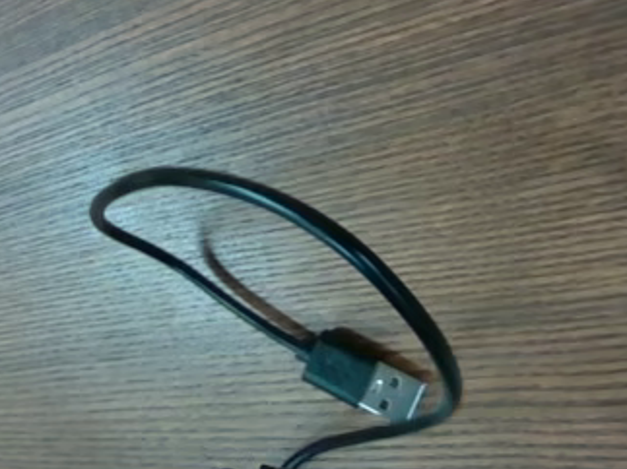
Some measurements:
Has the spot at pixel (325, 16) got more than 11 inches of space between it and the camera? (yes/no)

no

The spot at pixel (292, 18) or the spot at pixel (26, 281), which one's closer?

the spot at pixel (292, 18)

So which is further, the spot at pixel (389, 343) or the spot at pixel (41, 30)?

the spot at pixel (41, 30)

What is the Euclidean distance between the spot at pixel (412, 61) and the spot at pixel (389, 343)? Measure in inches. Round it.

3 inches

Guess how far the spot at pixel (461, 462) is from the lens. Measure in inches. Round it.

6 inches

